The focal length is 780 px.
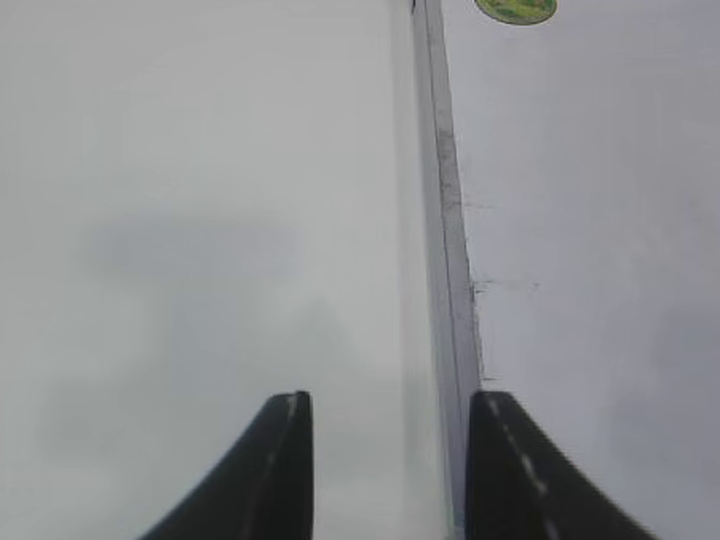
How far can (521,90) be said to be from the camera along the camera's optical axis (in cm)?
46.3

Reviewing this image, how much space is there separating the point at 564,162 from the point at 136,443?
262mm

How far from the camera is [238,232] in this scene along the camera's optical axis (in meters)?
0.398

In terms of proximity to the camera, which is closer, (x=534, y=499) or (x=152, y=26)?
(x=534, y=499)

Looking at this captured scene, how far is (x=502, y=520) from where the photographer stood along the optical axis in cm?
9.5

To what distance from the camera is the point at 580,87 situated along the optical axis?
1.529 feet

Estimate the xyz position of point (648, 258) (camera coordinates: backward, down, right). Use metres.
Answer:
(-0.391, -0.006, 0.145)

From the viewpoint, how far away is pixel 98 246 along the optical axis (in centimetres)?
38.9

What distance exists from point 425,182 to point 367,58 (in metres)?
0.109

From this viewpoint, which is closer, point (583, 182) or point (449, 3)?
point (583, 182)

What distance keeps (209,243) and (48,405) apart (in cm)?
10.5

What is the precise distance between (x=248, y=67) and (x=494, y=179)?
0.550 feet

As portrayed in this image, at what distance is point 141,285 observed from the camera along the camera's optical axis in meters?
0.377

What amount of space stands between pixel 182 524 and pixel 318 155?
0.362m

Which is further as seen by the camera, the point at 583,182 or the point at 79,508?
the point at 583,182

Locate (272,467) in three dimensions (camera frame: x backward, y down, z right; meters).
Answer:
(-0.093, 0.023, -0.010)

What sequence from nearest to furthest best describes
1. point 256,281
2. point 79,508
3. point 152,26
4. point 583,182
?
1. point 79,508
2. point 256,281
3. point 583,182
4. point 152,26

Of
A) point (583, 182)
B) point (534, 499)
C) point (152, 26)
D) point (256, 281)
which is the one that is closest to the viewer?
point (534, 499)

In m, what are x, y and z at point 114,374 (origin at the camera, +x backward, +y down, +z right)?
(-0.348, 0.045, -0.107)

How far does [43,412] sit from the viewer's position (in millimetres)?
337

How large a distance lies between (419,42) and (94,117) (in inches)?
7.90

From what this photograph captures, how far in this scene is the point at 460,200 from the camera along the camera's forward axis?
409 millimetres

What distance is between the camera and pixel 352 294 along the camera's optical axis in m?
0.379
